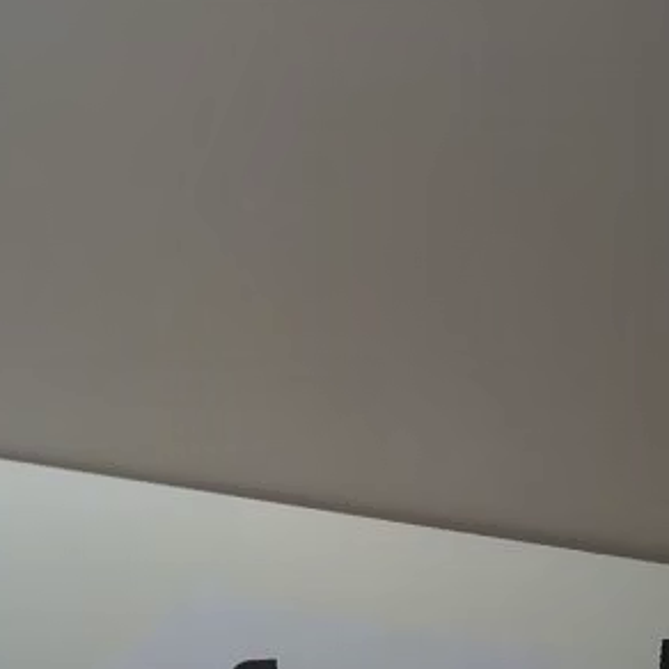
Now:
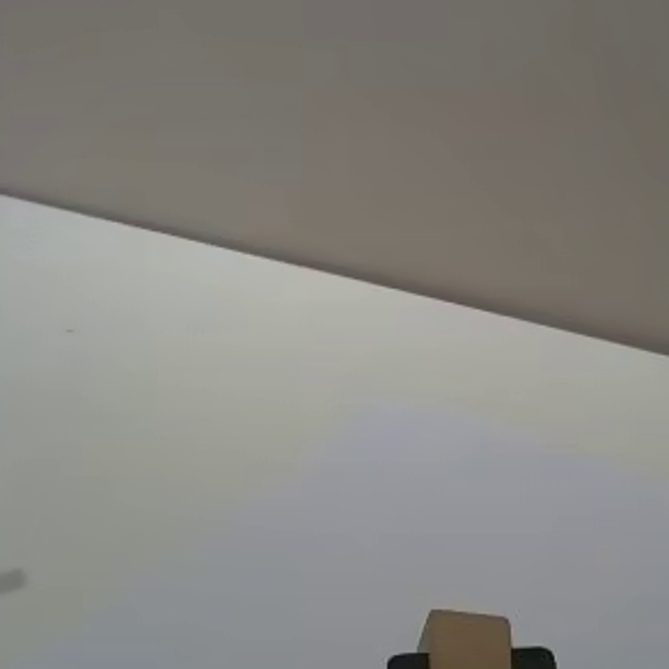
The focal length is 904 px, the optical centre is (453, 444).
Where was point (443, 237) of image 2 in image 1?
[223, 443]
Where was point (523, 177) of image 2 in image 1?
[288, 392]
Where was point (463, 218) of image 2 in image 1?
[240, 427]
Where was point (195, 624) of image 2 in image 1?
out of view
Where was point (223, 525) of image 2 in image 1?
out of view
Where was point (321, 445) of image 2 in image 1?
[137, 638]
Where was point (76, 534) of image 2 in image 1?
out of view
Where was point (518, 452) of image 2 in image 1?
[307, 623]
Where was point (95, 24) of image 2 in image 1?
out of view
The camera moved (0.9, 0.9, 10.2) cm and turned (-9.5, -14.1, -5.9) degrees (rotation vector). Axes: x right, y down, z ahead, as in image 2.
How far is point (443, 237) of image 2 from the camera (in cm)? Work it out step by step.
Match in image 1: (223, 443)
Lens distortion: small
Corrected for the turn = (223, 443) rotated by (9.5, 14.1, 5.9) degrees = (458, 282)
Disparity in y = 282 − 237 = 45 px
Pixels from centre = 282 − 444 = -162 px
Depth = (focal length × move down − pixels from centre × move ahead) / disparity = (904 × 0.9 − (-162) × 10.2) / 45 = (813.6 − (-1652.4)) / 45 = 2466 / 45 = 54.8 cm
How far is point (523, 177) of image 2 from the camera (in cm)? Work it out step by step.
Match in image 1: (288, 392)
Lens distortion: small
Corrected for the turn = (288, 392) rotated by (9.5, 14.1, 5.9) degrees = (525, 235)
Disparity in y = 235 − 177 = 58 px
Pixels from centre = 235 − 444 = -209 px
Depth = (focal length × move down − pixels from centre × move ahead) / disparity = (904 × 0.9 − (-209) × 10.2) / 58 = (813.6 − (-2131.8)) / 58 = 2945.4 / 58 = 50.8 cm
